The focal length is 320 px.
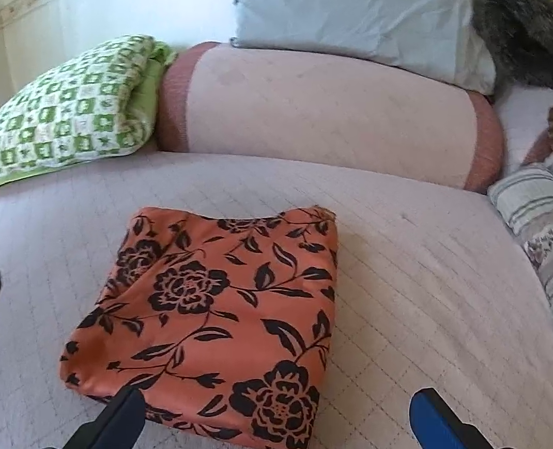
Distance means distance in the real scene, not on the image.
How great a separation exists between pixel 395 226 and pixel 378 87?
0.32 meters

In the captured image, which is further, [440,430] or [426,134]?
[426,134]

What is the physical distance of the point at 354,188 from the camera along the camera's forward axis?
57.2 cm

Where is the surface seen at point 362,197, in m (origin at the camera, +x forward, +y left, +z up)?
(0.551, -0.150, 0.052)

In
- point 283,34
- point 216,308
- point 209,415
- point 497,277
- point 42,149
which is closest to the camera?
point 209,415

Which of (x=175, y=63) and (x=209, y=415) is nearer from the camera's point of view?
(x=209, y=415)

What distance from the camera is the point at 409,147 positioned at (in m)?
0.61

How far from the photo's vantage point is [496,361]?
30.3cm

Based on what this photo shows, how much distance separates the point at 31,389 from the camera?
248mm

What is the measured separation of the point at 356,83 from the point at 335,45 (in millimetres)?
120

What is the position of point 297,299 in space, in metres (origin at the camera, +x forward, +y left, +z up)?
(0.300, -0.021, -0.072)

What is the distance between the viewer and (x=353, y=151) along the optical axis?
24.63 inches

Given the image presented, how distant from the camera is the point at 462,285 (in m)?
0.40

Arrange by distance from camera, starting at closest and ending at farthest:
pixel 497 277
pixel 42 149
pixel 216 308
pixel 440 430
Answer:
1. pixel 440 430
2. pixel 216 308
3. pixel 497 277
4. pixel 42 149

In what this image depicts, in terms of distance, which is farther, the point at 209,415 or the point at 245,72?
the point at 245,72

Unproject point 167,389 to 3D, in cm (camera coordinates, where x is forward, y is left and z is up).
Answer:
(21.5, 8.7, -12.6)

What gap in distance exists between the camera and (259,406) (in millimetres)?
214

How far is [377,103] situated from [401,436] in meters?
0.59

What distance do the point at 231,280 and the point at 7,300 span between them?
36.4cm

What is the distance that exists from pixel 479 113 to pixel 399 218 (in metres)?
0.38

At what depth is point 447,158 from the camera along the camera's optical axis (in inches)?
24.09

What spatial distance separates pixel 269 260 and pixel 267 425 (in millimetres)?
175

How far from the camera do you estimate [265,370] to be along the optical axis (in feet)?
0.78
